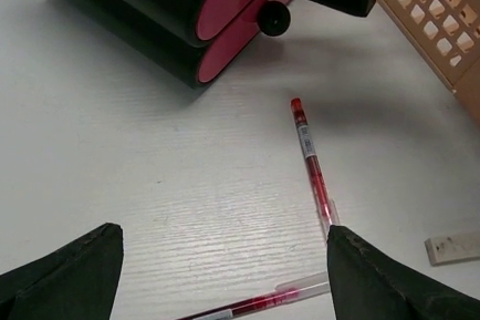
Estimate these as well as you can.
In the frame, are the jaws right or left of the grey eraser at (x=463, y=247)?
left
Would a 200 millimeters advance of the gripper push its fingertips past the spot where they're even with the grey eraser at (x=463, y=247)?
yes
